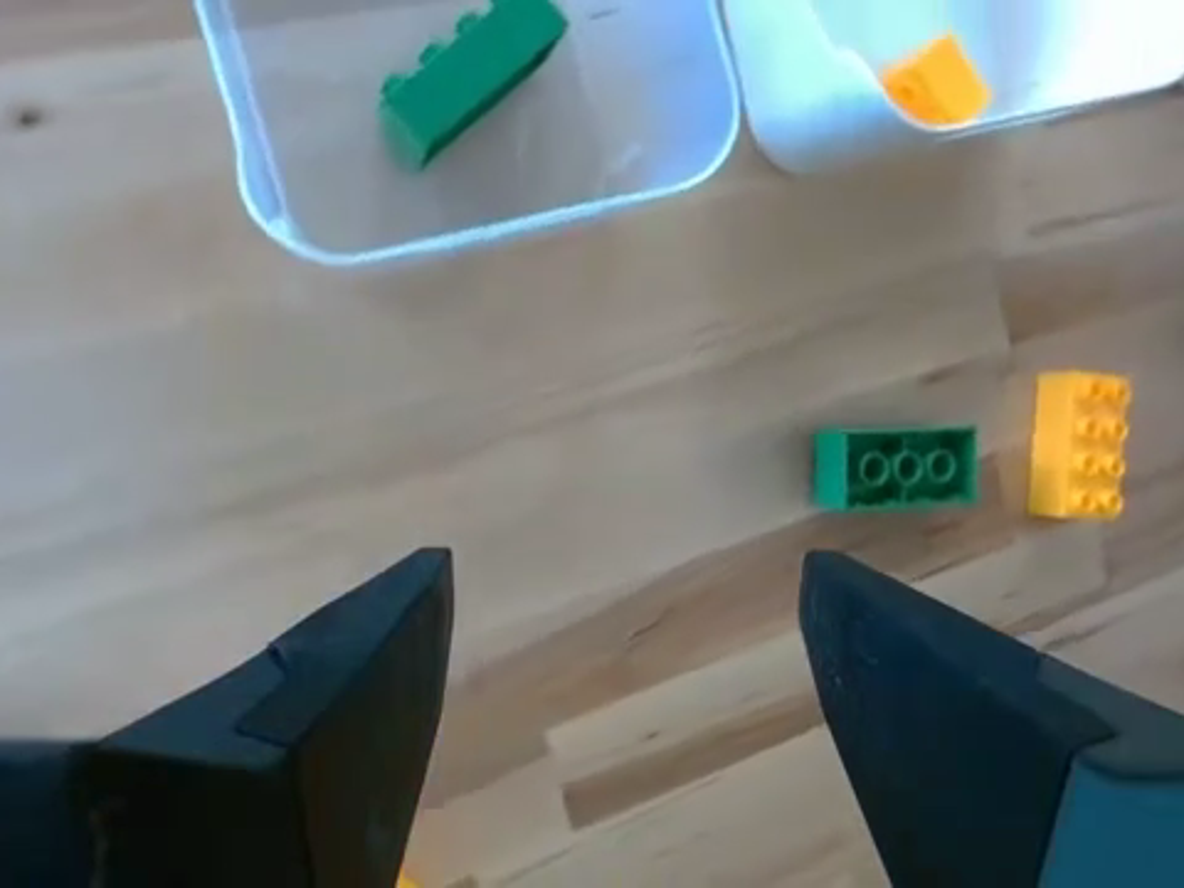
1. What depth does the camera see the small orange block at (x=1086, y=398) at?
34.7 cm
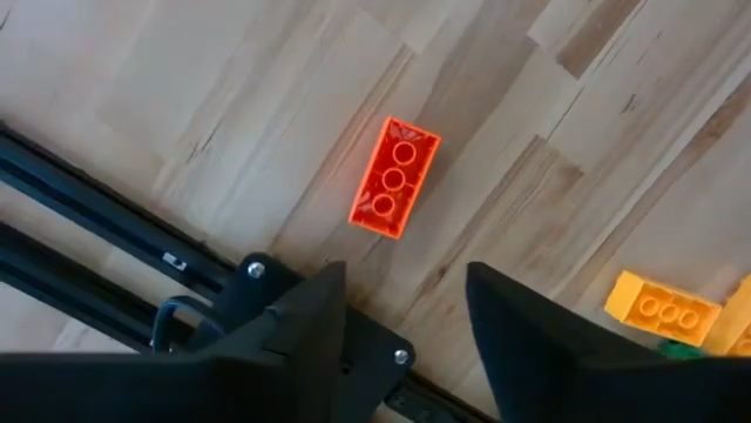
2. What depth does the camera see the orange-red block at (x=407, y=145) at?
21.7 cm
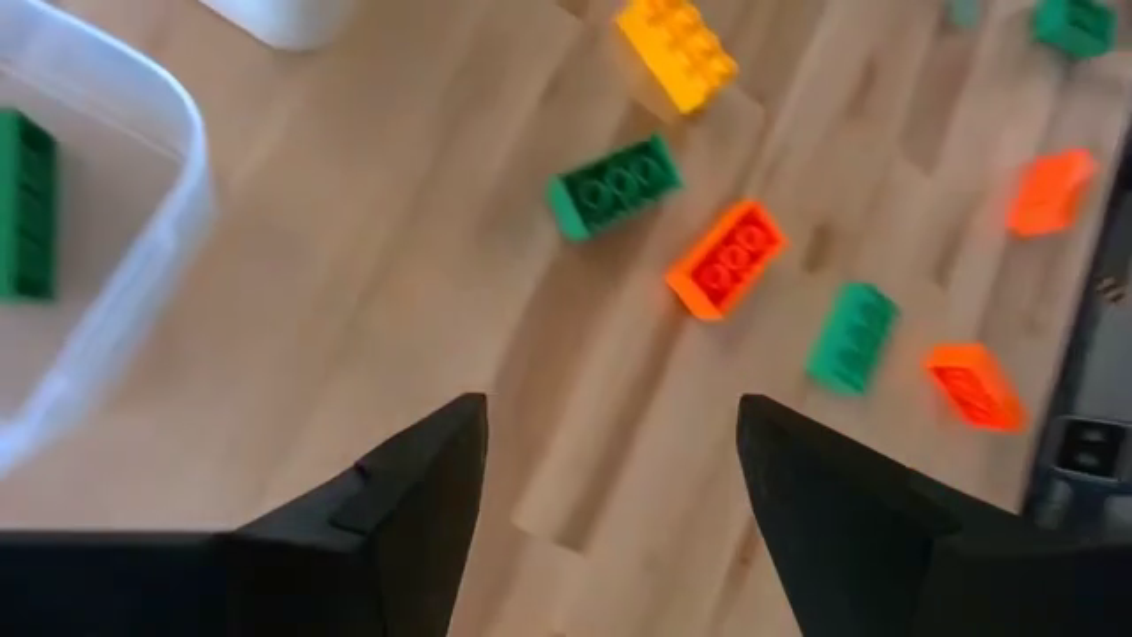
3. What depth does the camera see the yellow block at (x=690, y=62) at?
30.6 cm
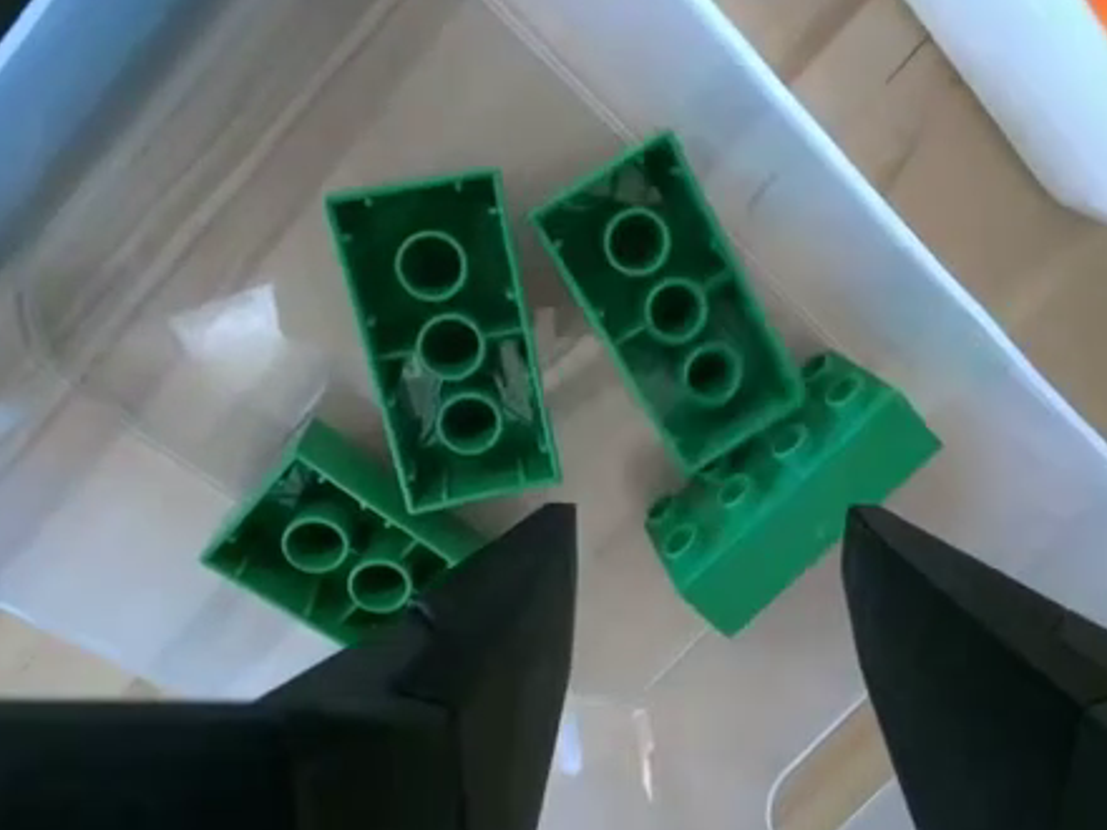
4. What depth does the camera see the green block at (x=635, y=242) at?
15.9 cm
